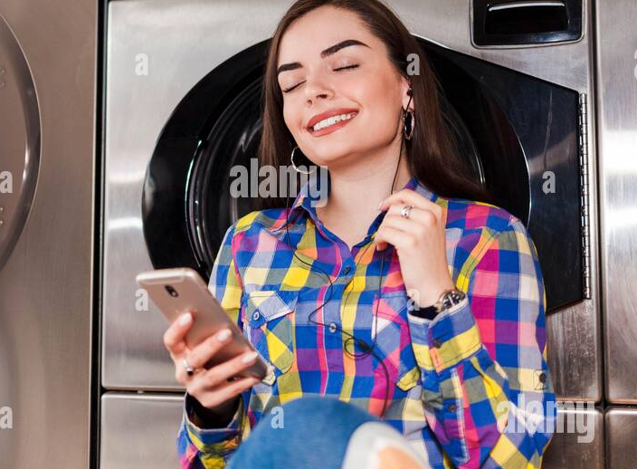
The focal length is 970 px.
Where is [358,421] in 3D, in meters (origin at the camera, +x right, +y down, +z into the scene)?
(0.03, 0.14, 0.74)

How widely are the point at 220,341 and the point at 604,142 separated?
1.89ft

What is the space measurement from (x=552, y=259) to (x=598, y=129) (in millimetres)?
173

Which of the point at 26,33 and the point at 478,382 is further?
the point at 26,33

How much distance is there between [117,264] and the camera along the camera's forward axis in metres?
1.38

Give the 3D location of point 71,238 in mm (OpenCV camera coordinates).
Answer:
(-360, 6, 1399)

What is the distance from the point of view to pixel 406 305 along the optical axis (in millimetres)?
1080

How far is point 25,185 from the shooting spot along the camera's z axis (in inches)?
55.6

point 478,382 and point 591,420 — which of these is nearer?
point 478,382

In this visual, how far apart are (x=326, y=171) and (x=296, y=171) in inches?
2.2

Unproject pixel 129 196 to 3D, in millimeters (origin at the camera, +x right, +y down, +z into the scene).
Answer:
(-271, -55, 1381)

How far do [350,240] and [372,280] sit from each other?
86mm

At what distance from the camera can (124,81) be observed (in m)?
1.40

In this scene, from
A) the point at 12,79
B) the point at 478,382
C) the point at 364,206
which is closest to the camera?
the point at 478,382

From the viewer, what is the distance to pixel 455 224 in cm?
112

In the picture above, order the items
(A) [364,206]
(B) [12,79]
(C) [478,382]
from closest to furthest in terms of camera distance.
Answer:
(C) [478,382] → (A) [364,206] → (B) [12,79]

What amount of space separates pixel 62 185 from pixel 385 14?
1.77 feet

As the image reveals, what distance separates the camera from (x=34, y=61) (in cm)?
143

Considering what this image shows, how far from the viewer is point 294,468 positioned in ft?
2.35

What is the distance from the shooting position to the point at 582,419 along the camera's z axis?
121cm

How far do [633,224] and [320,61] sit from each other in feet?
1.43

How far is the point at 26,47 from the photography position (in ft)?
4.70

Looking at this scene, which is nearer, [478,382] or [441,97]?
[478,382]
